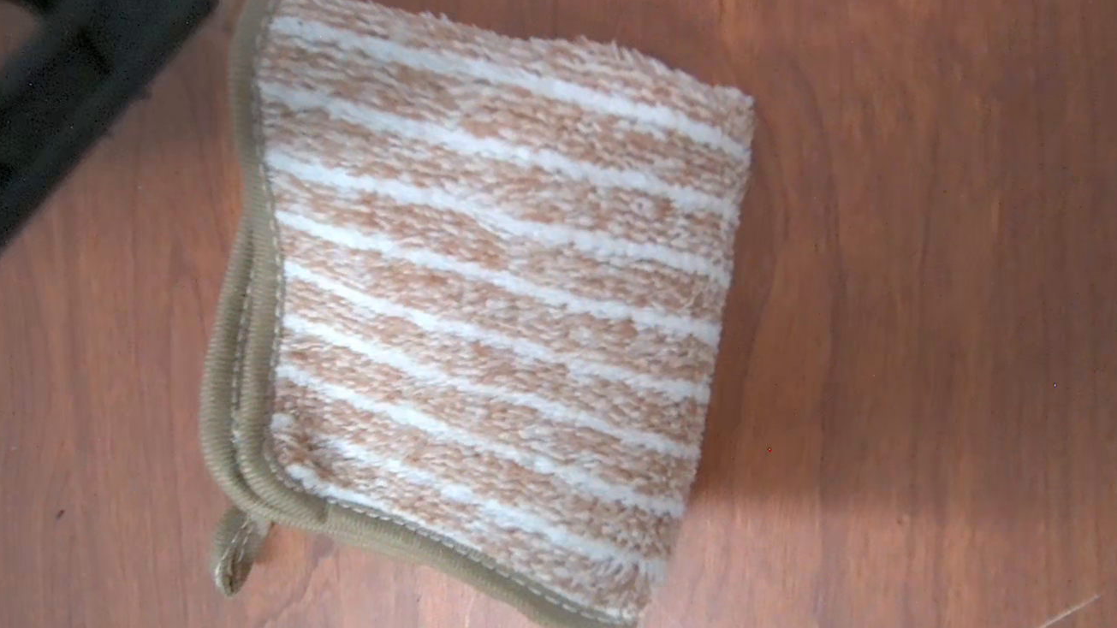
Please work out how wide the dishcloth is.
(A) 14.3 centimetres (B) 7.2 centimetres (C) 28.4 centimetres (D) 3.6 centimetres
(A)
